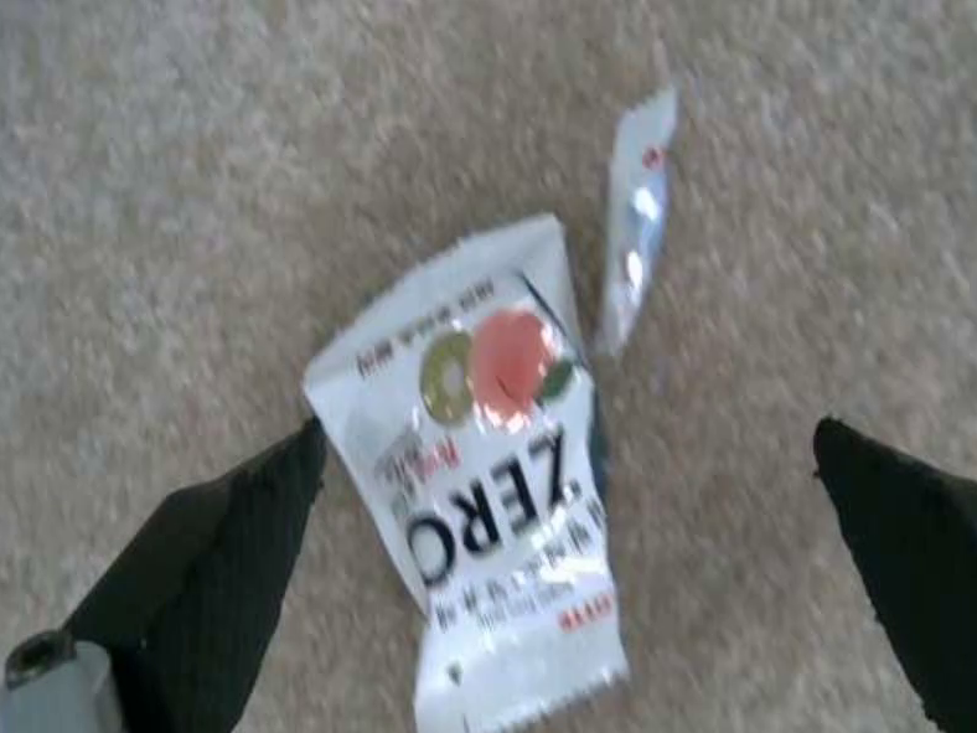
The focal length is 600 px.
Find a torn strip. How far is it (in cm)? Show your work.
Location: (639, 222)
Opposite edges: (607, 216), (666, 222)
Apparent span = √((666 − 607)² + (222 − 216)²) = 59 px
Actual span ≈ 1.4 cm
Depth = focal length × actual span ÷ apparent span = 600 × 1.4 ÷ 59 = 14.2 cm
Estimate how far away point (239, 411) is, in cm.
15.5
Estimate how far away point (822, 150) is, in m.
0.149
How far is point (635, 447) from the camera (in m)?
0.154
